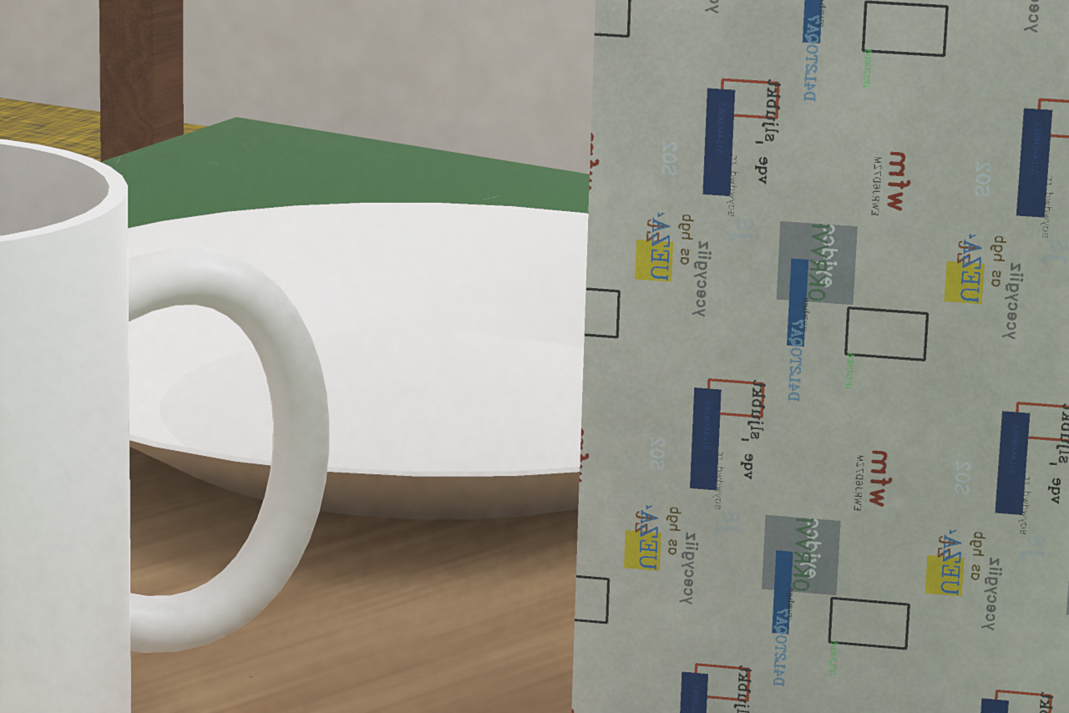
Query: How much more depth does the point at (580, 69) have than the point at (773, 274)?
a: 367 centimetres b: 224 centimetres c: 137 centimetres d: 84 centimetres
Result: a
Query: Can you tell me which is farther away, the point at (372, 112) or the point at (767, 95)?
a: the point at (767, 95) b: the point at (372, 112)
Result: b
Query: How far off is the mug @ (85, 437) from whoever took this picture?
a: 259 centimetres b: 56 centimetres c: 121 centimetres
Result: b
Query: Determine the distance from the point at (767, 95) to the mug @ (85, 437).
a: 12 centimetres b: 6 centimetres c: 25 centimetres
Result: a
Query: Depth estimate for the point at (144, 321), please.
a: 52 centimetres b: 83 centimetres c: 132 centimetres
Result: b
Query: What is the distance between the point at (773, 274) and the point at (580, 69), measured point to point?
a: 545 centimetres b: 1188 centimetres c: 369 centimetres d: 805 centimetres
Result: c
